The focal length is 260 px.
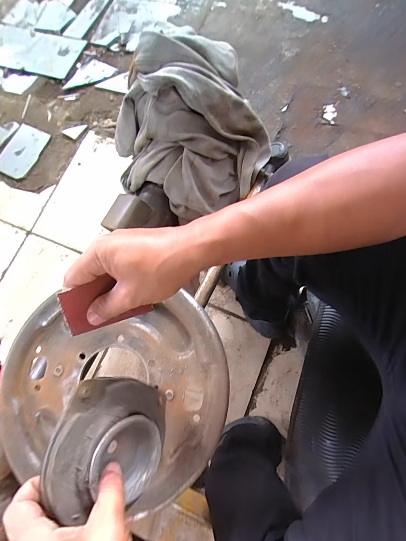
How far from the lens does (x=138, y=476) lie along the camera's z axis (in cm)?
26.6

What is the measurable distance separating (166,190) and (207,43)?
201 mm

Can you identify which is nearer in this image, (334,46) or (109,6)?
(334,46)

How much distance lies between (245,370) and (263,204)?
55.9 centimetres

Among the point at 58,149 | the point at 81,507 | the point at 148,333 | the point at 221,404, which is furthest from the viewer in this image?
the point at 58,149

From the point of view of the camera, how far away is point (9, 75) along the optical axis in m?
0.91

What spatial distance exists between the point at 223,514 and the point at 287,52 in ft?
3.69

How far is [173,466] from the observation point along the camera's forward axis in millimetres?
322

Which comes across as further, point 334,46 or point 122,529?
point 334,46

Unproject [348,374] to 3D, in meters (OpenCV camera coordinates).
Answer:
(0.244, 0.176, 0.440)

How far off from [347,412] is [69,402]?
41.3 centimetres

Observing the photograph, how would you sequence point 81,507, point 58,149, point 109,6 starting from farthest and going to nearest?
1. point 109,6
2. point 58,149
3. point 81,507

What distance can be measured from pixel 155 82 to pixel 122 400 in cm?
38.9

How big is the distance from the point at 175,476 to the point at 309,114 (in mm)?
907

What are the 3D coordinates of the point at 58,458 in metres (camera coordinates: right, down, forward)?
(-0.124, 0.161, 0.225)

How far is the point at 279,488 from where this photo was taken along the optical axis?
0.40 m

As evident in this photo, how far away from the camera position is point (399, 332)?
0.970 ft

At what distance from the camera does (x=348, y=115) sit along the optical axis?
0.75 m

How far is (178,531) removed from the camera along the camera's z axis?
1.530ft

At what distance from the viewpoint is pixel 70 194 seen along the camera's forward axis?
0.82 m

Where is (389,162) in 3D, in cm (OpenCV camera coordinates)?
(14.1, -8.2, 19.8)

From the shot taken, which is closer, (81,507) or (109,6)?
(81,507)

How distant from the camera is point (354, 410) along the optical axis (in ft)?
1.38
